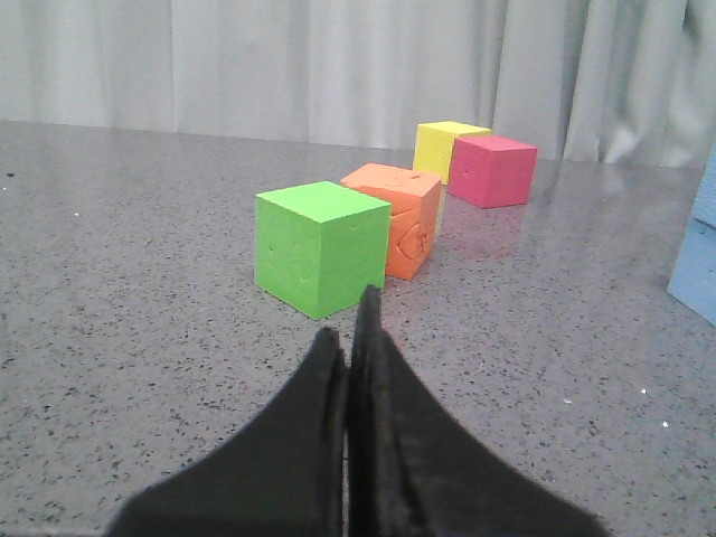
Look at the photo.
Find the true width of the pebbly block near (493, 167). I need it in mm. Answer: That'd be about 83 mm.
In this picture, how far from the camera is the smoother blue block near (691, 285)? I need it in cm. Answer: The depth is 37.0 cm.
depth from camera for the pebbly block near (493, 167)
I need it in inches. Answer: Depth: 20.8 in.
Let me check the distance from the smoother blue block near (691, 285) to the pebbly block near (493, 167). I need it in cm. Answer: They're about 21.0 cm apart.
